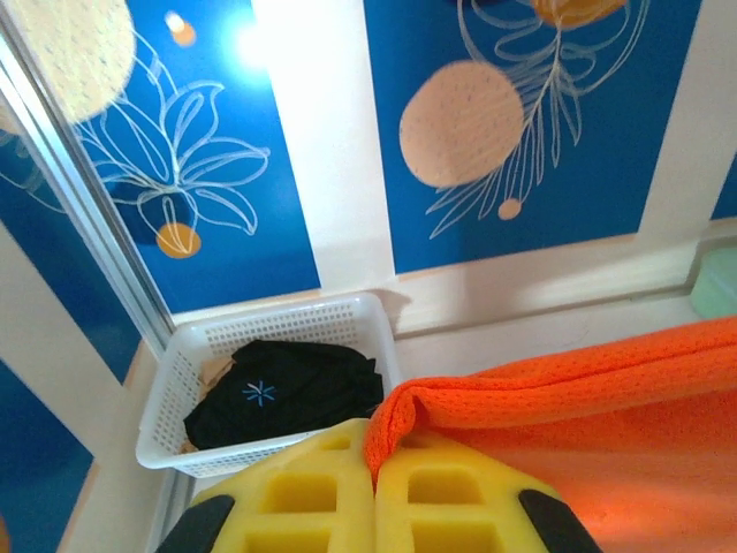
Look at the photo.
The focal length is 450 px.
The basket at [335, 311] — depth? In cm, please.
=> Roughly 74.7 centimeters
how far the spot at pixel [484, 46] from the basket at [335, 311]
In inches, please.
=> Roughly 17.3 inches
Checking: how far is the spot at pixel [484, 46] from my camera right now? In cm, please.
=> Roughly 55.3 centimeters
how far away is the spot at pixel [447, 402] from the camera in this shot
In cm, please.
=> Roughly 8.3 centimeters
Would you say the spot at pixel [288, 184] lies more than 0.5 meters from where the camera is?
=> Yep
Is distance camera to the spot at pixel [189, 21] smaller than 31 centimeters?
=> Nope
